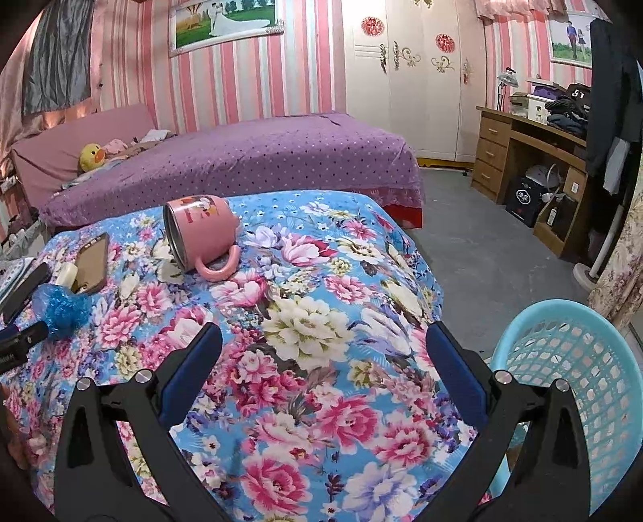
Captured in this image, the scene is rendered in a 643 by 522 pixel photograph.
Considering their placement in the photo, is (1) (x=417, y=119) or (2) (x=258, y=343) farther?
(1) (x=417, y=119)

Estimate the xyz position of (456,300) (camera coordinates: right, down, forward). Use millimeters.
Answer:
(532, 175, 861)

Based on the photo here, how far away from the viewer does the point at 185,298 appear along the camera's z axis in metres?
0.213

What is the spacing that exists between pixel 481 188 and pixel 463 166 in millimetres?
684

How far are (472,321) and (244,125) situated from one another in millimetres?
1961

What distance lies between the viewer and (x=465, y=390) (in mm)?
67

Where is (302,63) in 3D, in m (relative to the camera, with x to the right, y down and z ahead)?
(-0.208, -2.099, 2.114)

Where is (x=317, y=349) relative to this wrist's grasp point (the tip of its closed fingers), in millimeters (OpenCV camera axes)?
(-3, 29, 36)

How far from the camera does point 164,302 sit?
0.209 metres

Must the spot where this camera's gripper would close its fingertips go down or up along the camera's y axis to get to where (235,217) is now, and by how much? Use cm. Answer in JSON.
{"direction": "up", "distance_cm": 7.8}

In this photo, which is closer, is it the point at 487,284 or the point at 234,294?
the point at 234,294

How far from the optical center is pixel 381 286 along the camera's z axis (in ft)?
0.700

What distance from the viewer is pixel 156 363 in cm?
15.3

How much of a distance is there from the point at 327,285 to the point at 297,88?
2.809 metres

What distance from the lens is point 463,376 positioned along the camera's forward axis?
70 millimetres

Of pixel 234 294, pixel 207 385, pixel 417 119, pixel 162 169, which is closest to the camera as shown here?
pixel 207 385

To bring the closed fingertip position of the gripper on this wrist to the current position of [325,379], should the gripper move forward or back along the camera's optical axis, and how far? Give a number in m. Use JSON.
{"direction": "forward", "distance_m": 0.019}

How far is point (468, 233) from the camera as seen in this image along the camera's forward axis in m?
1.249

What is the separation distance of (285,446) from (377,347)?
0.090m

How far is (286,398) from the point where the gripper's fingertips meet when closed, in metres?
0.060

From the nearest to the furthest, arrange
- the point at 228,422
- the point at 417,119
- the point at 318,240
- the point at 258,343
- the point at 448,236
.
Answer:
the point at 228,422, the point at 258,343, the point at 318,240, the point at 448,236, the point at 417,119

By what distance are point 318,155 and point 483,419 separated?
90.2 cm

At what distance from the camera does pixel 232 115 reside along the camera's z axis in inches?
93.46

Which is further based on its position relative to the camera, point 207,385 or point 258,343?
point 258,343

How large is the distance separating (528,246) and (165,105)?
3.709 meters

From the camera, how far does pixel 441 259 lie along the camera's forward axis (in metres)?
1.075

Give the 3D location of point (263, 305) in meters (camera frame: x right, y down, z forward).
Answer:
(-0.048, 0.042, 0.201)
